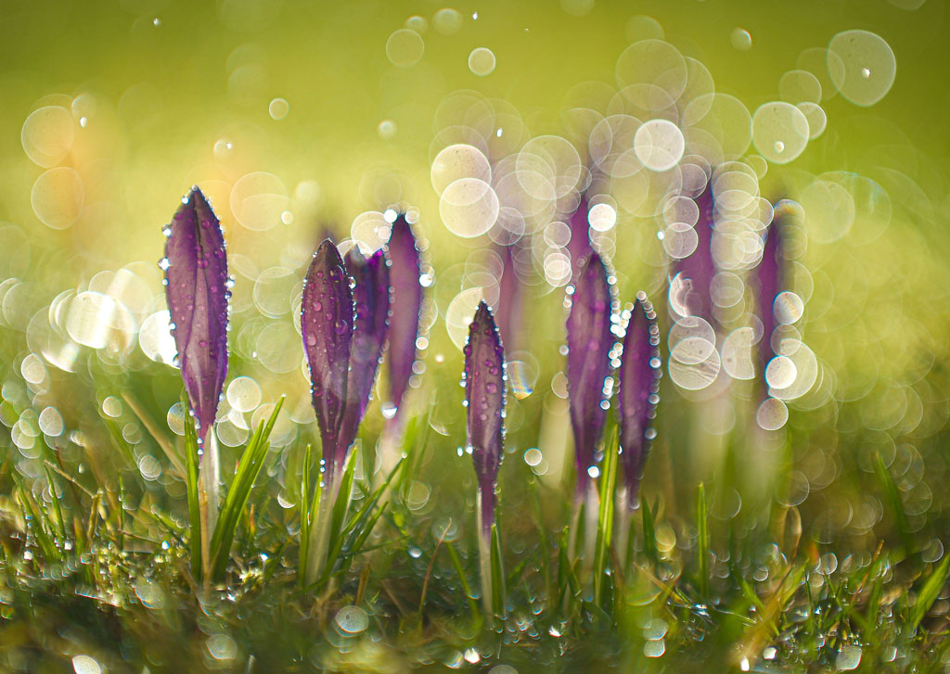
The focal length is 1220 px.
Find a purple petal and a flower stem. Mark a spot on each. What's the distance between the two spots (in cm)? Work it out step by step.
Purple petal: pixel (198, 304), depth: about 17.9 cm
Flower stem: pixel (483, 552), depth: about 18.0 cm
Difference in the image plane: about 5.6 cm
Depth difference = 18.0 - 17.9 = 0.1 cm
Distance = sqrt(difference in the image plane^2 + depth difference^2) = sqrt(5.6^2 + 0.1^2) = 5.6 cm
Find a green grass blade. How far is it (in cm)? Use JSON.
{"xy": [193, 491], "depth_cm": 17.8}
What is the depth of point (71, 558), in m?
0.182
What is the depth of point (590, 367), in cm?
18.1
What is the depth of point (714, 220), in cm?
22.5
